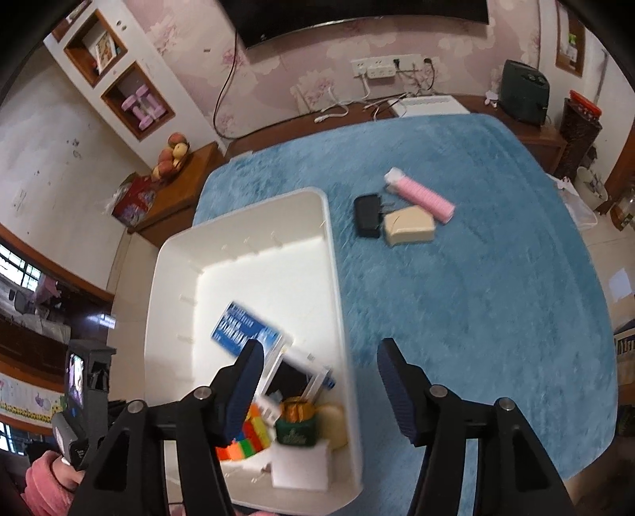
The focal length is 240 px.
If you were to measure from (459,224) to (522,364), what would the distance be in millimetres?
196

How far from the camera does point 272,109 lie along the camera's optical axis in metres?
0.98

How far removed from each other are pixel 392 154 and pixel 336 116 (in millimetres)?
810

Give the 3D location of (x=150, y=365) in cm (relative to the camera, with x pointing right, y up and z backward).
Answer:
(-21.1, -10.4, -23.5)

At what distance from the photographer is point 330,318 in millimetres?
282

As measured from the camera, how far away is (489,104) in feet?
2.51

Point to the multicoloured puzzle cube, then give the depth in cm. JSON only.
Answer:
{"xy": [246, 436], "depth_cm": 19.1}

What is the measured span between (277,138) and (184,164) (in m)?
0.47

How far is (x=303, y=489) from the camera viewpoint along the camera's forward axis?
17.0 cm

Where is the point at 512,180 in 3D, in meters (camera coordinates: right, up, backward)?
(0.307, 0.160, -0.279)

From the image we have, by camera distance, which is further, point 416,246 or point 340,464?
point 416,246

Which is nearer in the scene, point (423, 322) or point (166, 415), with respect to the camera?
point (166, 415)

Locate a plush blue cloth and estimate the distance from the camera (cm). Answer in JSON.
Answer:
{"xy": [476, 298], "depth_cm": 24.2}

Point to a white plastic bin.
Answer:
(333, 278)

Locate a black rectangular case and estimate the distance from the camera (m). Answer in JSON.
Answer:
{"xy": [367, 216], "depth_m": 0.296}

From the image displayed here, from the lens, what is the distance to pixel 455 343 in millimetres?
232

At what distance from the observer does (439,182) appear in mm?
315

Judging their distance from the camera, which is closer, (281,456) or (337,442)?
(281,456)

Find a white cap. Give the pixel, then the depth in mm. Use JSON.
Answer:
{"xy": [394, 176], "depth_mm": 305}

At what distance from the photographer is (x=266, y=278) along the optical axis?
12.88 inches

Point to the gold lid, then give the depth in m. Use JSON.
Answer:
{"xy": [297, 409], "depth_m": 0.200}

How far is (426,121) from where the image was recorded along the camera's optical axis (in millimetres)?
374

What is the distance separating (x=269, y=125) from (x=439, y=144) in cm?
104.3
